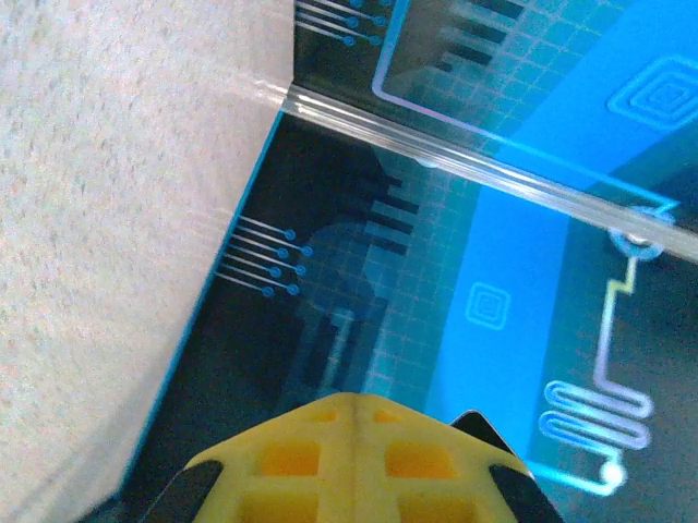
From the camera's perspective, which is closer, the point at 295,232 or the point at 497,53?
the point at 497,53

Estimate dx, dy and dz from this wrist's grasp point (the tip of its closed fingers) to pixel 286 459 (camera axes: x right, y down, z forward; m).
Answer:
(-0.012, -0.001, -0.022)

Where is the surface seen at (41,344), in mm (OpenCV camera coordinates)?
(-212, 58, 290)

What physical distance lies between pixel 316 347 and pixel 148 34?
0.531 m

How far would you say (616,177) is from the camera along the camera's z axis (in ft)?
2.503

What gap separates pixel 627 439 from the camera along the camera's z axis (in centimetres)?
74.5

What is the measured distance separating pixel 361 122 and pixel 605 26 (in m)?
0.420

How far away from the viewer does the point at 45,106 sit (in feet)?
0.726

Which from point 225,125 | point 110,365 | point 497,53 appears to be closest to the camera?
point 110,365

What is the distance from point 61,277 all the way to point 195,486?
11.39 inches

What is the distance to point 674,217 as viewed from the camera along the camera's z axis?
82.3 centimetres

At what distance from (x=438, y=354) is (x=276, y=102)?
1.684 feet

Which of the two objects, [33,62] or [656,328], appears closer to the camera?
[33,62]

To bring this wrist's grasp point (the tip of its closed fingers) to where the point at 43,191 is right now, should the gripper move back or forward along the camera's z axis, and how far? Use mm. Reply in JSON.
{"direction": "forward", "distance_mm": 148}

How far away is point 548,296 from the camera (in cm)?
79.7

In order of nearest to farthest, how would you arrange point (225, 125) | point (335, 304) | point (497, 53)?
point (225, 125) → point (497, 53) → point (335, 304)

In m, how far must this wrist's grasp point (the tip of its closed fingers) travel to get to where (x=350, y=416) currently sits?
0.017

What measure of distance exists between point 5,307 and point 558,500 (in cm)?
81.1

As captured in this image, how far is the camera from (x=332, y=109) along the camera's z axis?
81.1cm

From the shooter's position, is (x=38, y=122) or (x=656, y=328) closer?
(x=38, y=122)

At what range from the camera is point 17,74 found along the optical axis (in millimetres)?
199

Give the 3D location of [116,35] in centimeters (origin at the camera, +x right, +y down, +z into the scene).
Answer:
(-14.2, -13.8, 25.7)

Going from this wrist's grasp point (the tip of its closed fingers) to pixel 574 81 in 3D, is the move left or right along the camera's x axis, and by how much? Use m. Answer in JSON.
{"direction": "right", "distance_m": 0.322}

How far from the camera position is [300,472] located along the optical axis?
7.2cm

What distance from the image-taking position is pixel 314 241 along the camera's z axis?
76.7 cm

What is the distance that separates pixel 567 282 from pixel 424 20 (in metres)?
0.539

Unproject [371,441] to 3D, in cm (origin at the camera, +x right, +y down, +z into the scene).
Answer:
(0.4, 2.9, 6.9)
